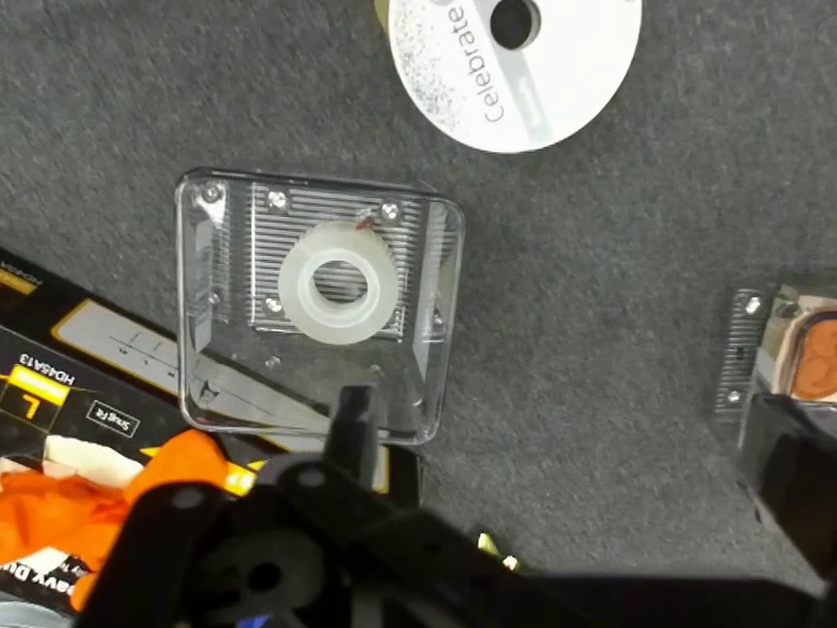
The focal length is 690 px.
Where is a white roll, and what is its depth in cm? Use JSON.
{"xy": [340, 323], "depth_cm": 32.2}
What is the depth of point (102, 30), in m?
0.282
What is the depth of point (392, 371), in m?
0.349
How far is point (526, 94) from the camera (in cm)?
28.6
